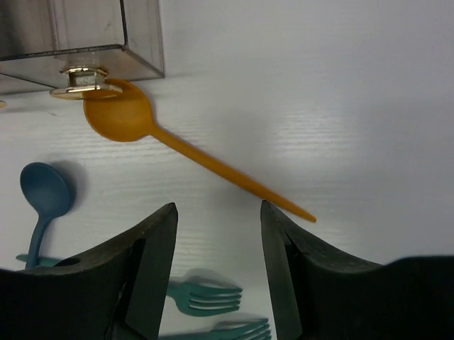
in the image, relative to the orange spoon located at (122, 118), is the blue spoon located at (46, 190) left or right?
left
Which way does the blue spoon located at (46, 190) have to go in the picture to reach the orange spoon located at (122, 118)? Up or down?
up
